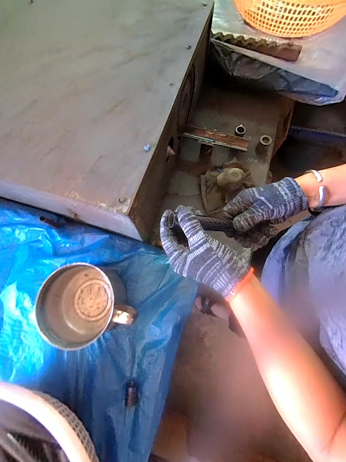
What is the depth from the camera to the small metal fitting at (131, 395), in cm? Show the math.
Opposite edges: (132, 380), (130, 407)
True span across the line of sight ≈ 5.1 cm
Apparent span = sqrt((132 - 130)^2 + (407 - 380)^2) = 27 px
Focal length ≈ 210 px
Depth = focal length * true span / apparent span = 210 * 5.1 / 27 = 39.7 cm
